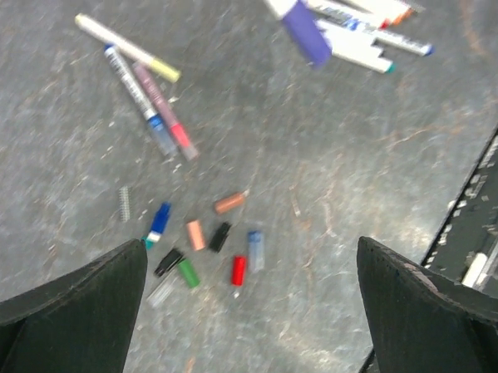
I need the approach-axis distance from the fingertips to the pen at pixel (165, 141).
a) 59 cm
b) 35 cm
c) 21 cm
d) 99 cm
c
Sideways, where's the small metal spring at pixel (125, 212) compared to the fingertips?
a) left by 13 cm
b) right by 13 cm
a
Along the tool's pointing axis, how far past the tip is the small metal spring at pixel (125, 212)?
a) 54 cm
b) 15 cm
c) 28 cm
b
